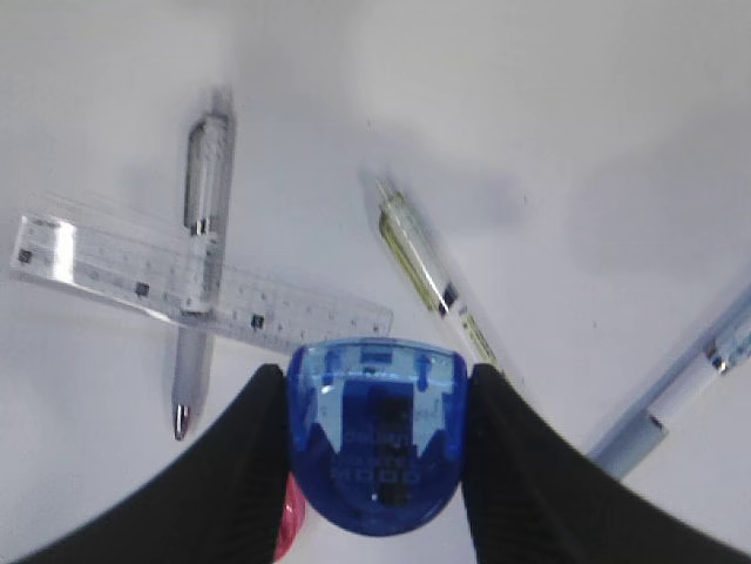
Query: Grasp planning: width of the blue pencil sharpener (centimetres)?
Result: 3.2 centimeters
